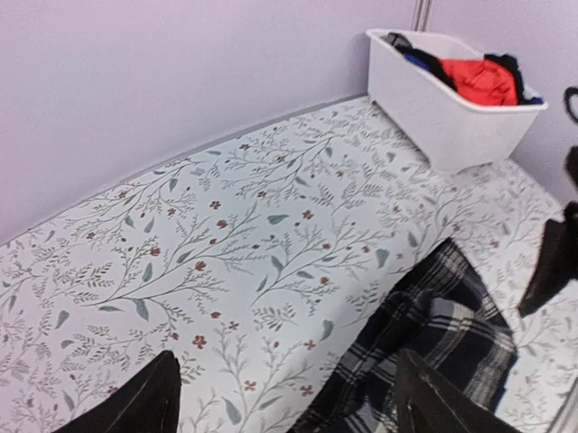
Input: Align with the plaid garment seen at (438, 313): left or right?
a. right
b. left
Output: a
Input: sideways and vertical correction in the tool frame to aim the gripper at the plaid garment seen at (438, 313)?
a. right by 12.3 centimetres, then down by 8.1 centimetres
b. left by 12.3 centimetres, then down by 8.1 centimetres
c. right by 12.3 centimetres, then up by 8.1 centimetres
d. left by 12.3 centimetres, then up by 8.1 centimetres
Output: a
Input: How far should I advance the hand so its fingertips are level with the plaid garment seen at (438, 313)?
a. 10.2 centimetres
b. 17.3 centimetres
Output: a
